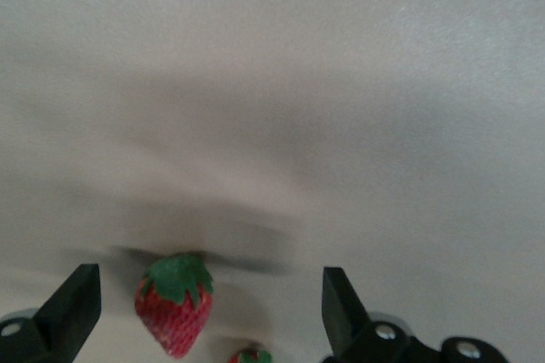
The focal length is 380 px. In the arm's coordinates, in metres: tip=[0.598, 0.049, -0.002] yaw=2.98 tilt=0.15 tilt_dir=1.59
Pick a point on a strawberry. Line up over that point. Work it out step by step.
Strawberry: pixel (172, 301)
Where the gripper would land: (215, 274)
Gap right in the picture ≈ -0.015 m
Gap up in the picture ≈ 0.005 m, after correcting for the viewing angle (in raw pixels, the point is below the landing spot)
Picture right, in the arm's axes = (cos(yaw), sin(yaw)) = (cos(2.98), sin(2.98)) = (-0.987, 0.161)
Picture up, in the arm's axes = (-sin(yaw), cos(yaw)) = (-0.161, -0.987)
Move = gap right × picture right + gap up × picture up = -0.015 × (-0.987, 0.161) + 0.005 × (-0.161, -0.987) = (0.014, -0.007) m
Target = tip + move = (0.598, 0.049) + (0.014, -0.007) = (0.612, 0.042) m
Length of the move = √(0.014² + (-0.007)²) = 0.016 m
Lined up before moving (within 0.02 m)? 0.016 < 0.02, so yes
